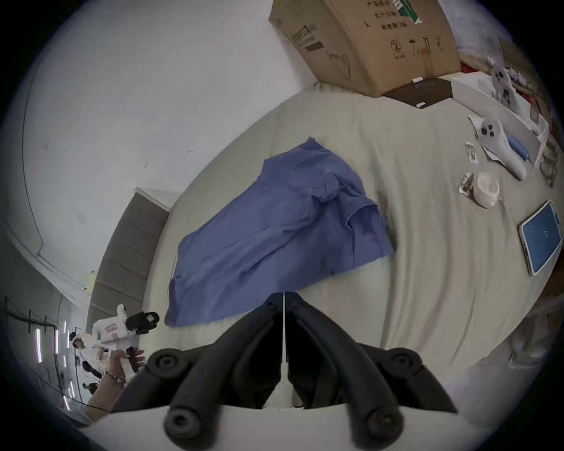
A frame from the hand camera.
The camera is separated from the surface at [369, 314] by 164 mm.
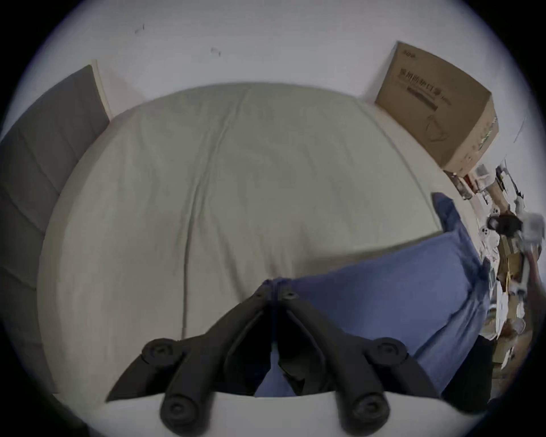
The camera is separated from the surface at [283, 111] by 391 mm.
